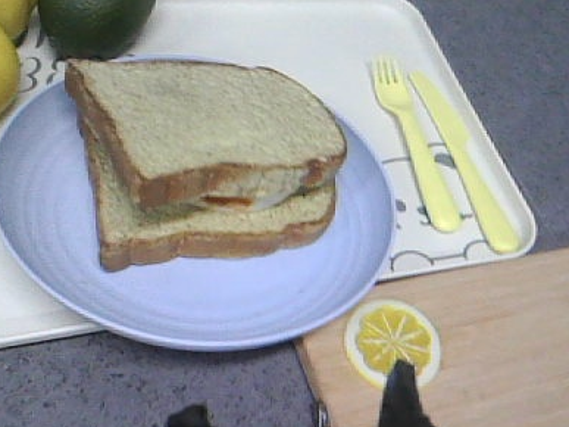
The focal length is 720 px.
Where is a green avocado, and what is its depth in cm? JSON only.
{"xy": [94, 15], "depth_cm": 44.4}
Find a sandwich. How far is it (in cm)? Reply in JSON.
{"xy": [215, 159], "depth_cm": 36.6}
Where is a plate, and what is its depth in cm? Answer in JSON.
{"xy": [188, 305], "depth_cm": 38.8}
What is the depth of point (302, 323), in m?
0.38
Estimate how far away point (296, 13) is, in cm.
56.6
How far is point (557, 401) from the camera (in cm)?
41.6
